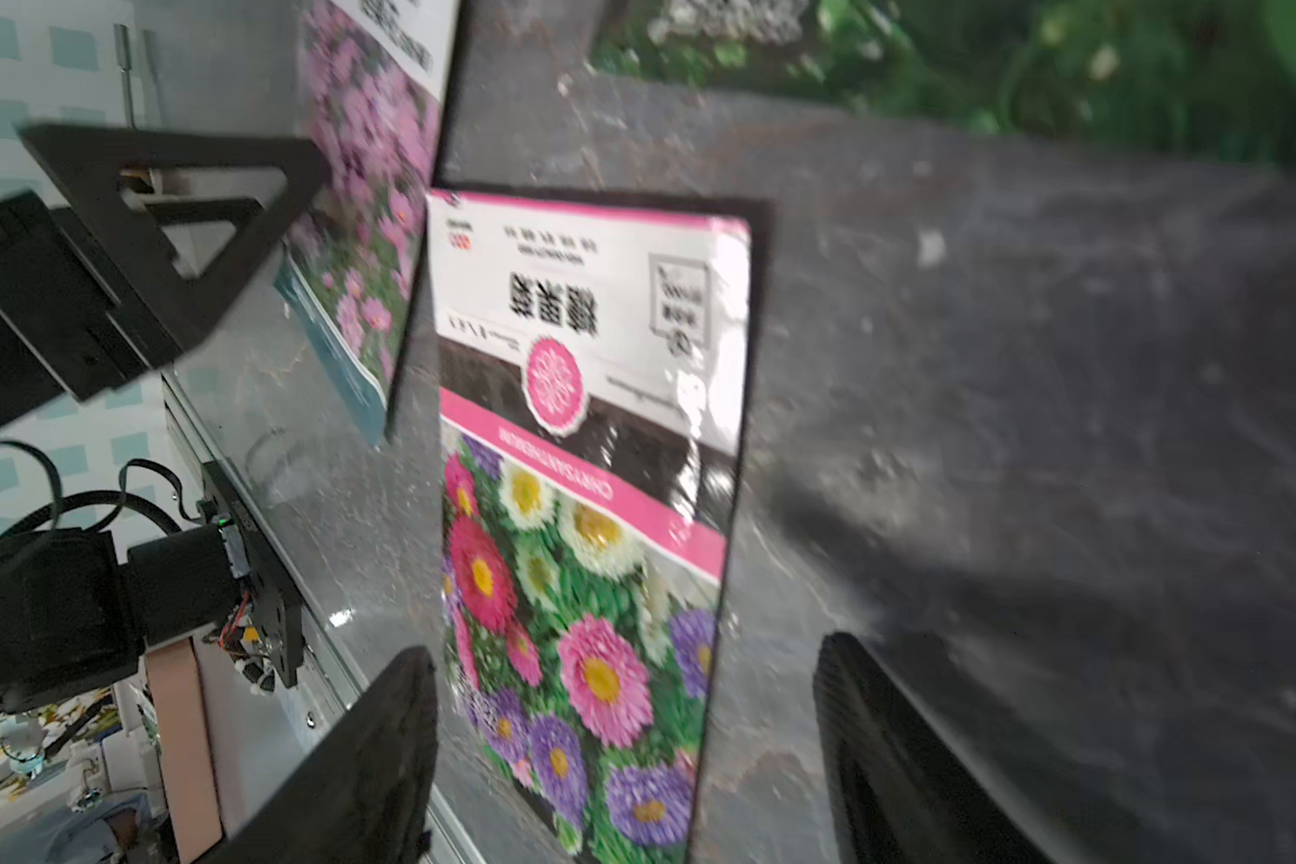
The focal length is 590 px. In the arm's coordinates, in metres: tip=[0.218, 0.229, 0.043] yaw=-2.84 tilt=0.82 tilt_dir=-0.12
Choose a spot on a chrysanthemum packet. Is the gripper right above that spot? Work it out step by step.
Chrysanthemum packet: at (591, 302)
Going straight down, the gripper lands at: (743, 606)
Offset right in the image ≈ -0.041 m
Offset up in the image ≈ 0.056 m
Image right, in the arm's axes = (cos(yaw), sin(yaw)) = (cos(-2.84), sin(-2.84)) = (-0.955, -0.297)
Image up, in the arm's axes = (-sin(yaw), cos(yaw)) = (0.297, -0.955)
Move = offset right * image right + offset up * image up = -0.041 * (-0.955, -0.297) + 0.056 * (0.297, -0.955) = (0.056, -0.041) m
Target = tip + move = (0.218, 0.229) + (0.056, -0.041) = (0.274, 0.188) m
Length of the move = sqrt(0.056^2 + (-0.041)^2) = 0.069 m
Lined up (within 0.02 m)? 0.069 >= 0.02, so no
